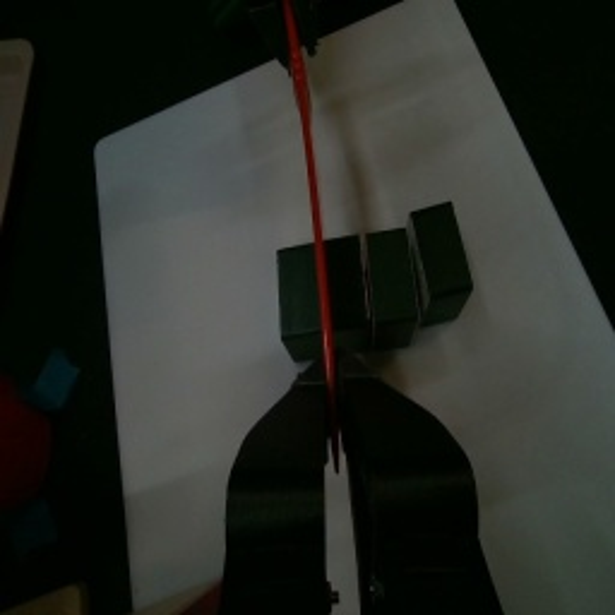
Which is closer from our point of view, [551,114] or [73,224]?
[551,114]

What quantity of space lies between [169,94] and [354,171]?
0.138 meters

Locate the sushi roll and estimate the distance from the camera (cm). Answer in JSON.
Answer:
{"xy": [385, 279], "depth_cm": 16.6}

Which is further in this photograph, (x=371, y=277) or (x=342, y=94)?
(x=342, y=94)

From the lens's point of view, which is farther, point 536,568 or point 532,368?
point 532,368

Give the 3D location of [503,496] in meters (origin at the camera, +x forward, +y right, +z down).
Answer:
(0.170, 0.091, 0.063)

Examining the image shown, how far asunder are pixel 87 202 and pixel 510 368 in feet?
0.870

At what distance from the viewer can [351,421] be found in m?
0.099

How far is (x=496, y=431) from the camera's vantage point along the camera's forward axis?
0.177 metres

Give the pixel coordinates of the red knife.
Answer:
[320,258]

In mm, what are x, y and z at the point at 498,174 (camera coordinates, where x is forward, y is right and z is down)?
(210, 109, -60)

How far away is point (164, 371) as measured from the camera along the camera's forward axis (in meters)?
0.207

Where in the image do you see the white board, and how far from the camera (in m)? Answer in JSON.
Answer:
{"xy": [193, 265], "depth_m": 0.221}

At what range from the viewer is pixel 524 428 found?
17.6 cm

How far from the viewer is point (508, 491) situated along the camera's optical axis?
0.171 m

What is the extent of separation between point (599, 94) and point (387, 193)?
13.1 centimetres

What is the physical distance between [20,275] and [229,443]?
0.166 meters

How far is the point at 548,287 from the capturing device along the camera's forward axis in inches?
7.51

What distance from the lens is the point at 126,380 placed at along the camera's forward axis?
0.684 ft

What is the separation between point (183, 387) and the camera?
20.3 centimetres
